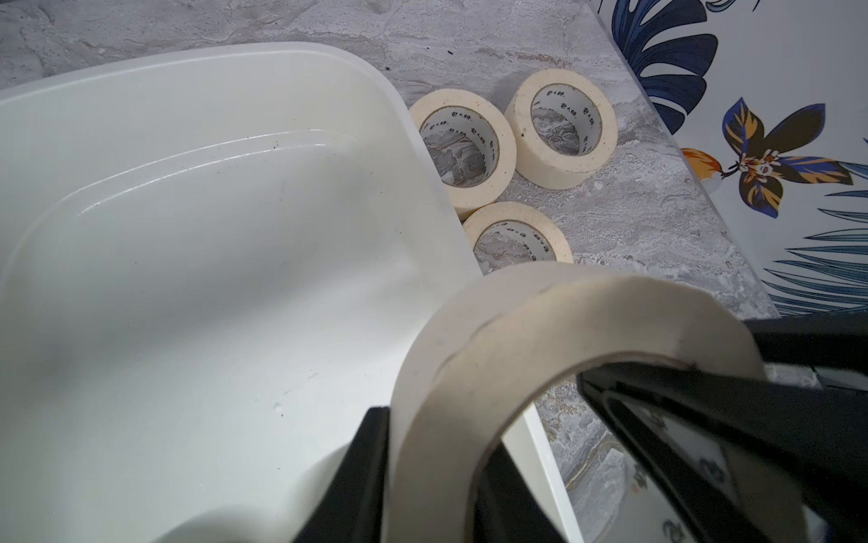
**Someone wants to drag the tape roll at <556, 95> to the shallow off-white plastic storage box at <236, 253>. Do they drag it right or left in the picture?**
Left

**In the photo, compared with the tape roll, is the shallow off-white plastic storage box at <236, 253> down or up?**
Down

**Will moving the gripper forward by 200 mm undershoot the tape roll at the fingertips? (Y/N)**
Y

